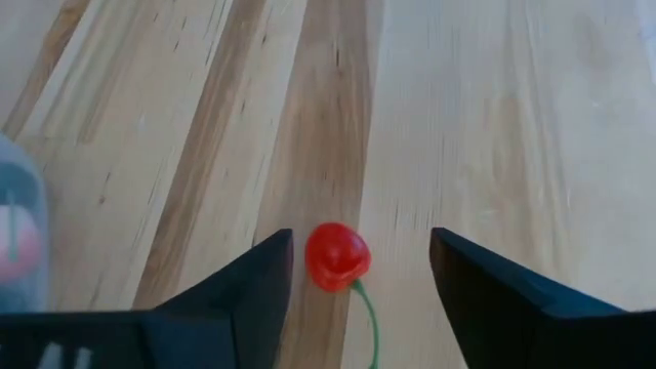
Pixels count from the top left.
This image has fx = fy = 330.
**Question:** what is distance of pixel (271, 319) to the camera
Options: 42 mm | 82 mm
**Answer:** 82 mm

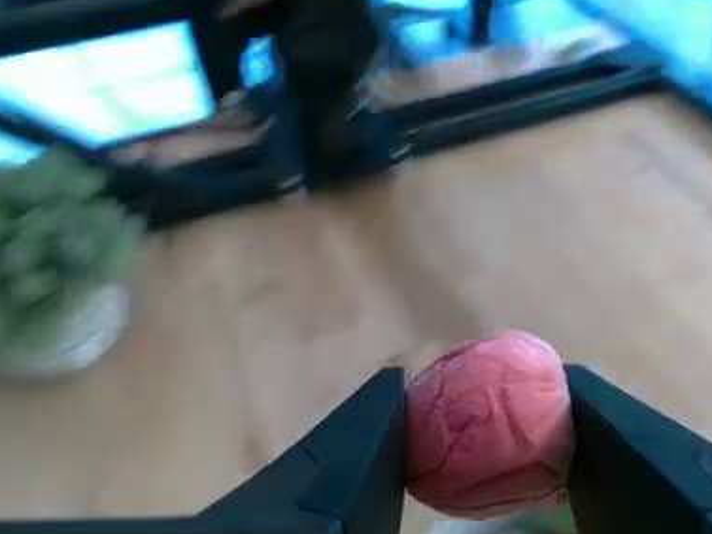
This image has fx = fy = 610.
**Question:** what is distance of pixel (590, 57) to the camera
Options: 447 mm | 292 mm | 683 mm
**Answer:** 683 mm

